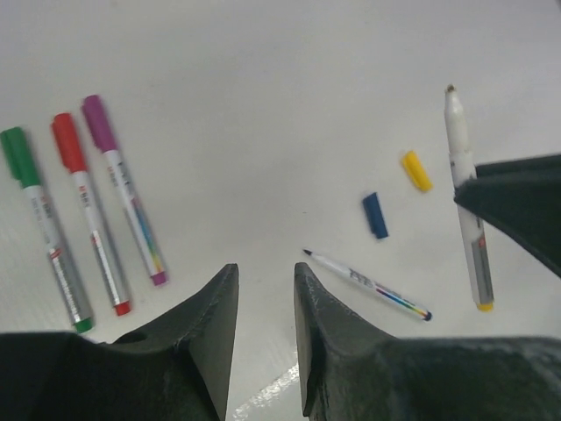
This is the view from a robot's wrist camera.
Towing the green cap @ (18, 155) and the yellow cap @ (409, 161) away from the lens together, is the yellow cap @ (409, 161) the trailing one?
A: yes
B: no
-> B
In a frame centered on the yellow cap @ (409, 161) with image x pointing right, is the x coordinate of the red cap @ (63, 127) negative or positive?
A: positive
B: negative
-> B
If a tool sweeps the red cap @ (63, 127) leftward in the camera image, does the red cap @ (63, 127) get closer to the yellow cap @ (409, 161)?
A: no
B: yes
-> A
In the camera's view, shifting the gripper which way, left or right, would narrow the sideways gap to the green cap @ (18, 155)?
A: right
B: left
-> B
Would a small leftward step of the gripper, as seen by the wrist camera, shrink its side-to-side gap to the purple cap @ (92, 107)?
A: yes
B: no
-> A
